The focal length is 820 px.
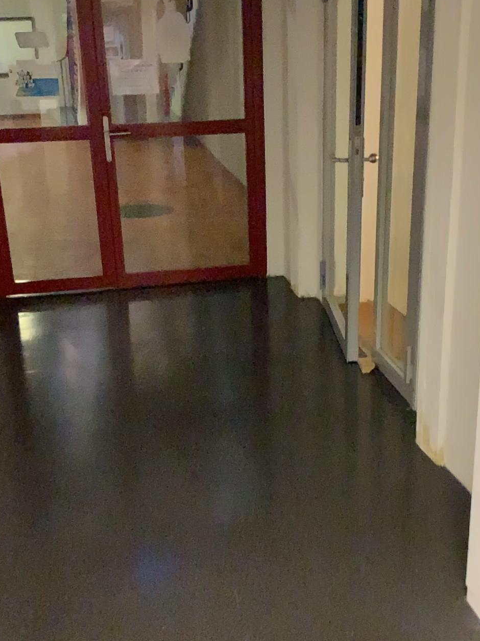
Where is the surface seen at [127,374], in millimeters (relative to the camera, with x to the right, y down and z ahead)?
(-573, 275, 4167)

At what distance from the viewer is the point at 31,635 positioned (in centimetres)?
231

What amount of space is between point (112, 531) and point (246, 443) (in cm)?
80

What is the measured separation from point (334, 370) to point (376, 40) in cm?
160

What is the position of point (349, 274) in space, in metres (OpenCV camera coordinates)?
(0.60, -0.25, 4.47)

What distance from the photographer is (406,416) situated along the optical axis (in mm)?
3657

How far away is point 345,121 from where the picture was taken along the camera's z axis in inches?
171

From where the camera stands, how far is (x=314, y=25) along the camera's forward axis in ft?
15.3

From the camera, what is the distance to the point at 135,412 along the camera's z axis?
3.75 meters

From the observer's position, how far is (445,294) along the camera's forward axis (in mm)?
2972

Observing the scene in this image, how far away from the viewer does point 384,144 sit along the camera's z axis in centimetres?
389

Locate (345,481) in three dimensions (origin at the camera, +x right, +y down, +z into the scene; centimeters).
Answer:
(40, 61, 309)

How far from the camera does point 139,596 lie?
2.45 meters

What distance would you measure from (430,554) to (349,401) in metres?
1.24

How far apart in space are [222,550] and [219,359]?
1723 millimetres

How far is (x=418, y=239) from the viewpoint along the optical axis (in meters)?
3.67
